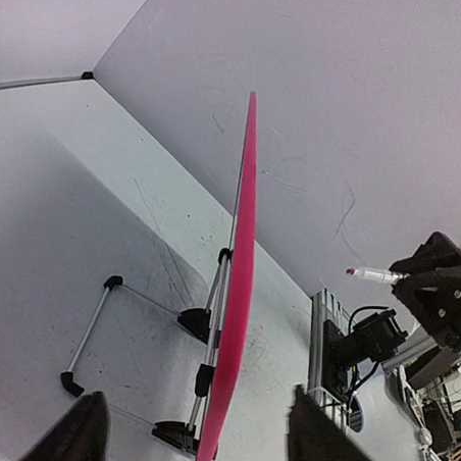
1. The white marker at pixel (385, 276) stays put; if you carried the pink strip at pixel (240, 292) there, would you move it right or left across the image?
right
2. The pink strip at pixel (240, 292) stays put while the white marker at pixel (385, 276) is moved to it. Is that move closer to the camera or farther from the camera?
closer
